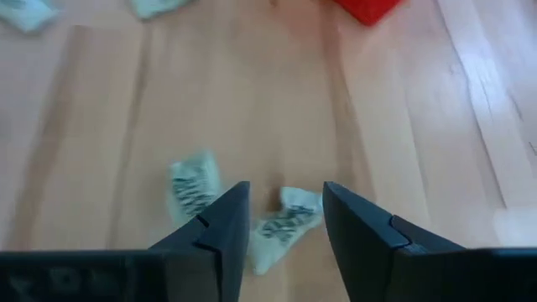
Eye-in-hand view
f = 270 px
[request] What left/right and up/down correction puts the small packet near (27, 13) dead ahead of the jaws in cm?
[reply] 14.6 centimetres to the left; 7.4 centimetres up
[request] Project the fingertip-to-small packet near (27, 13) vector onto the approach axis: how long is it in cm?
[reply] 7.5 centimetres
